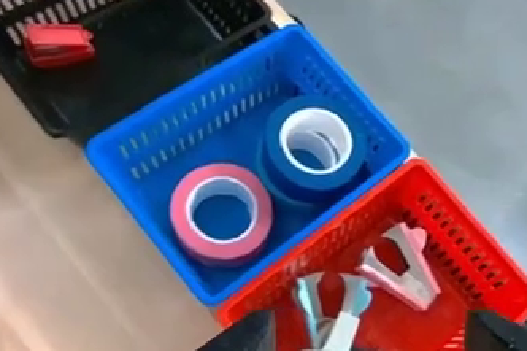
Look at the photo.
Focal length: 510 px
**Question:** In an unaltered print of this photo, which half, right or left, should you tell a friend to check for the red stapler located at (57, 43)?
**Answer:** Left

**Question:** Which side of the image centre is crowded by the red basket located at (446, 294), left or right?
**Answer:** Right

**Question:** Mirror this picture across its horizontal midline: is the red stapler located at (57, 43) now left or right of centre?
**Answer:** Left

**Question:** Cutting the print down the middle and keeping only the left piece, would you still have most of the red basket located at (446, 294)?
**Answer:** No

